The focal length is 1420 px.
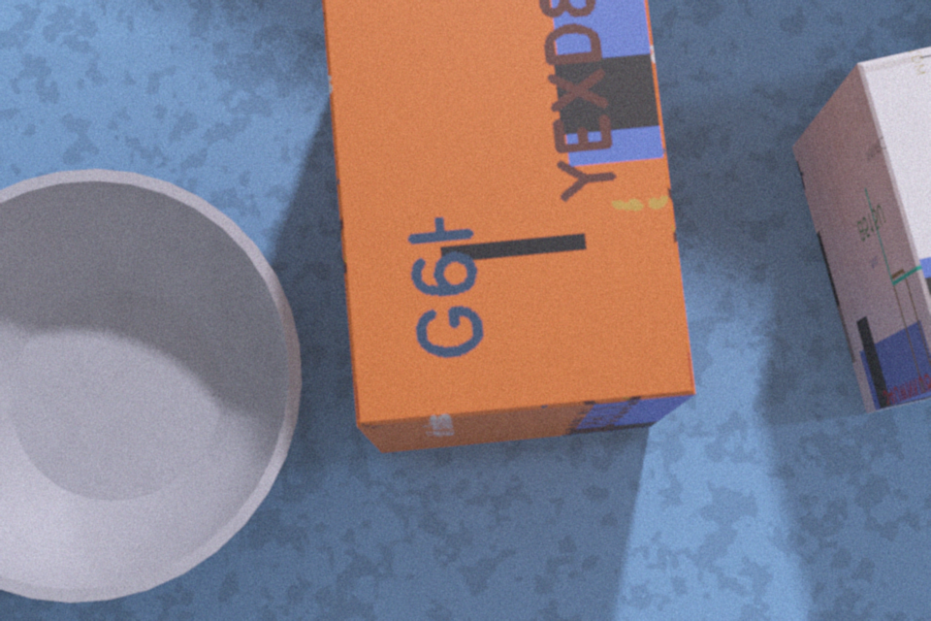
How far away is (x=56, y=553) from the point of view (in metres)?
0.35

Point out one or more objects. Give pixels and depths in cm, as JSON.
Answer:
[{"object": "box", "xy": [504, 219], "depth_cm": 29.9}]

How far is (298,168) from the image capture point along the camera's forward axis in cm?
38.4

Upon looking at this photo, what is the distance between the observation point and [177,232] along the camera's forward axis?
0.36 metres

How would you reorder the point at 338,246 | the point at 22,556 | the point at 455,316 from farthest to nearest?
the point at 338,246 → the point at 22,556 → the point at 455,316

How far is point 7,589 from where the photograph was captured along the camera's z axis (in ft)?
1.09

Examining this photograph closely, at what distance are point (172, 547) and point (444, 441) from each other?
0.07 metres

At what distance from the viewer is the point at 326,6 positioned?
0.31 m

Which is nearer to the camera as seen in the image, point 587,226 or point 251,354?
point 587,226

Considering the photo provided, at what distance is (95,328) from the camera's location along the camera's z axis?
1.224 ft

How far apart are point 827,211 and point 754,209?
0.90 inches

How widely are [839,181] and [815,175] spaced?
19 mm

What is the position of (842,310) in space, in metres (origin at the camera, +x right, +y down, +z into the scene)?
(0.099, 0.000, 0.372)

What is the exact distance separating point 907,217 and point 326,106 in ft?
0.52

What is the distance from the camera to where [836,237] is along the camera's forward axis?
0.36 meters

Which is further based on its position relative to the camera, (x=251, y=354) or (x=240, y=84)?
(x=240, y=84)

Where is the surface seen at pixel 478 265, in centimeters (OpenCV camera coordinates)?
(0.3, -0.9, 29.8)

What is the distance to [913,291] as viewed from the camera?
31.6cm
